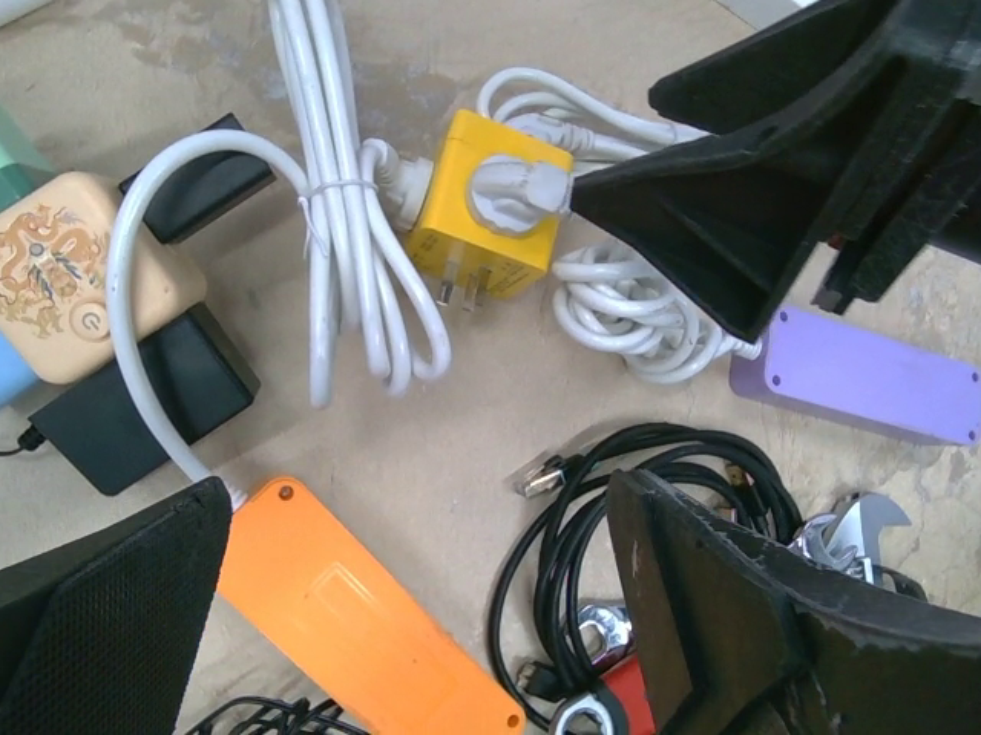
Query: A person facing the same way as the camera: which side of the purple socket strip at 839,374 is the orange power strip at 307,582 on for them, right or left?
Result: Left.
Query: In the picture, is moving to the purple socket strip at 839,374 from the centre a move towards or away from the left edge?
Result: Away from.
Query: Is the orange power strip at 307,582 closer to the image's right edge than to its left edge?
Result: No.
